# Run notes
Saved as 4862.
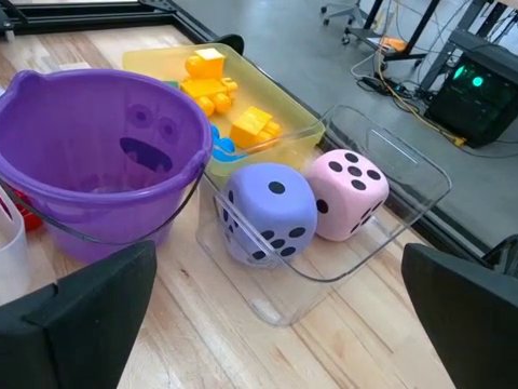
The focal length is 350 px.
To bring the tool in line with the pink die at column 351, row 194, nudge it right.
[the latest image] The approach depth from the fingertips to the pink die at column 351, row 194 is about 25 centimeters.
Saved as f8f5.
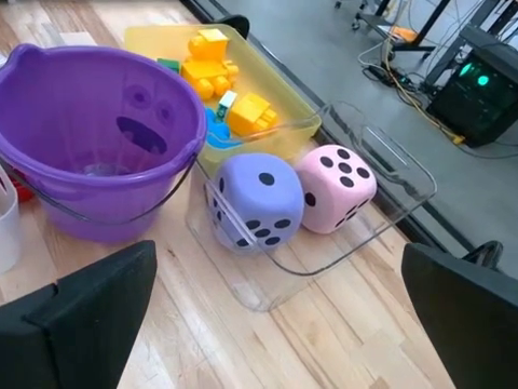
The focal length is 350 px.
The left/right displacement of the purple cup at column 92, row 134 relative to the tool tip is 18 centimeters to the left.
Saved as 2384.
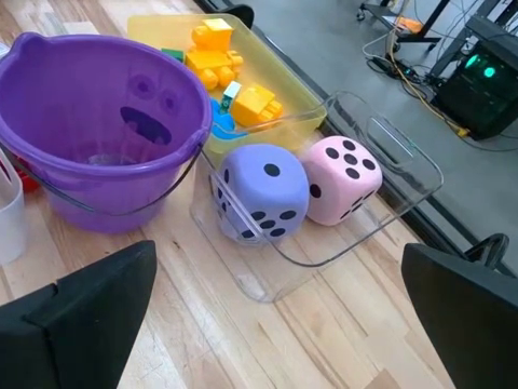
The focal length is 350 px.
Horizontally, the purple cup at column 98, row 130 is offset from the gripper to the left.
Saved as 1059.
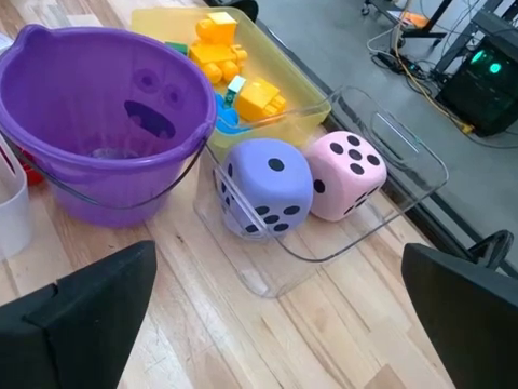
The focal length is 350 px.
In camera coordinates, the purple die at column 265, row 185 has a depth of 33 centimeters.
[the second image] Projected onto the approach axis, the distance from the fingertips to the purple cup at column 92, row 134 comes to 27 centimeters.
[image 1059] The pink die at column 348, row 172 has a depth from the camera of 38 centimeters.
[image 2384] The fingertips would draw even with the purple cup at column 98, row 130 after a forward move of 28 centimeters.
